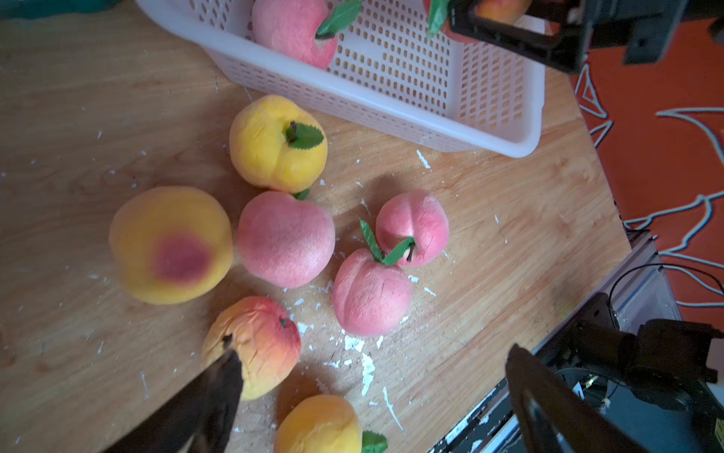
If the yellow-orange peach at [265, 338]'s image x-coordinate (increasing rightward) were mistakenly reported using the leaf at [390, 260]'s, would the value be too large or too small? too large
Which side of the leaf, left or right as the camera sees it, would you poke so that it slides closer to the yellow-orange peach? right
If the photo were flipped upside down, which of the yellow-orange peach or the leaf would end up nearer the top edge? the yellow-orange peach
